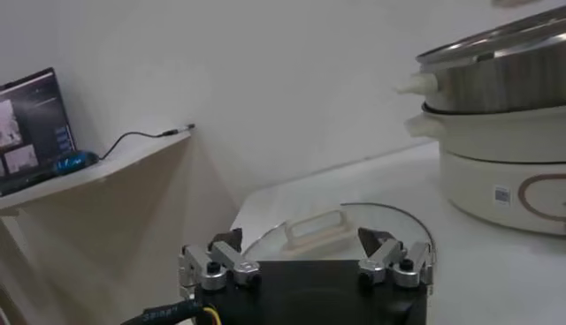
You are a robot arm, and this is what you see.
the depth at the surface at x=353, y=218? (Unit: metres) Looks like 0.483 metres.
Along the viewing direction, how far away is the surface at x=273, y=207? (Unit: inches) About 24.9 inches from the camera.
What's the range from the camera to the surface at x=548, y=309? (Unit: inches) Its depth is about 9.6 inches.
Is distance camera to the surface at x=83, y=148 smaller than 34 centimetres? nope
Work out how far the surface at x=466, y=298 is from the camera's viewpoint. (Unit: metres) Estimated at 0.275 metres.
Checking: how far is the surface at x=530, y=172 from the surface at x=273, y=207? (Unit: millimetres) My estimate is 444 millimetres.
